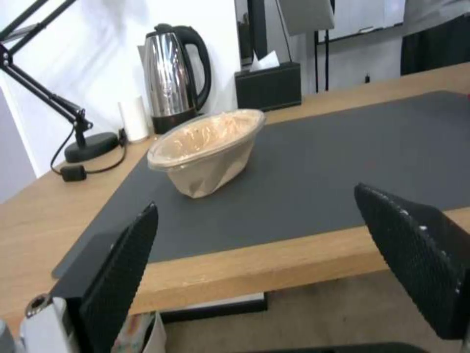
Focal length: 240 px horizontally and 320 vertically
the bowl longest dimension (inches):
7
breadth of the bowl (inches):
5
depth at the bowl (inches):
12
